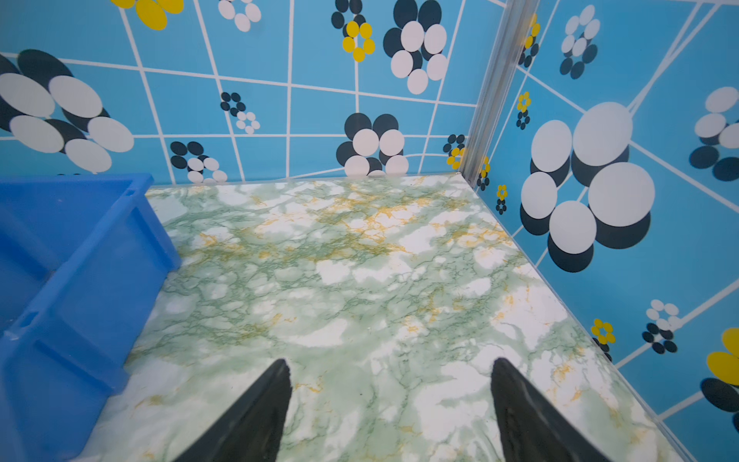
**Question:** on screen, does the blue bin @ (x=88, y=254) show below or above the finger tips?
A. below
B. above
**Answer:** B

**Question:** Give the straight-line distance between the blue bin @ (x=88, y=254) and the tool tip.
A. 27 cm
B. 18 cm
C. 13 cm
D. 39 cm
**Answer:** A

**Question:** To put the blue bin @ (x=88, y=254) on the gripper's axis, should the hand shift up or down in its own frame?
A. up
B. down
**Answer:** B

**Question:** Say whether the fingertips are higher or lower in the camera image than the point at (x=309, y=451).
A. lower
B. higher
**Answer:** B

